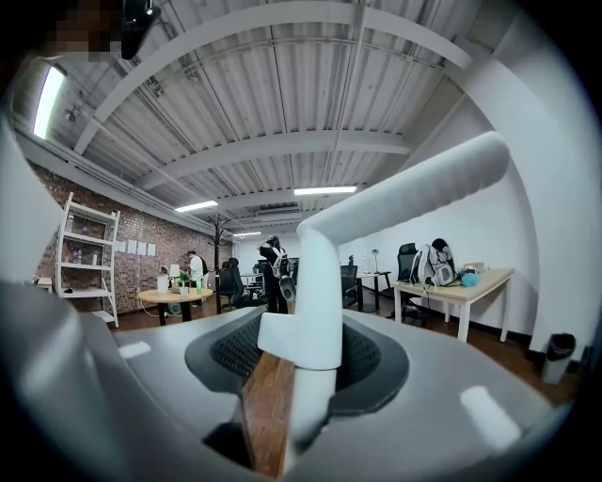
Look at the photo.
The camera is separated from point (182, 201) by 11.7 ft.
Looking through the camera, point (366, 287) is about 14.0 ft away.
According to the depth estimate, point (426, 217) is 5.8 ft from the camera.
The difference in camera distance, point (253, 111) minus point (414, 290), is 1.3 ft.
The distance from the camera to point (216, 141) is 6.1 ft.
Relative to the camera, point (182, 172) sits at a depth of 6.5 ft.
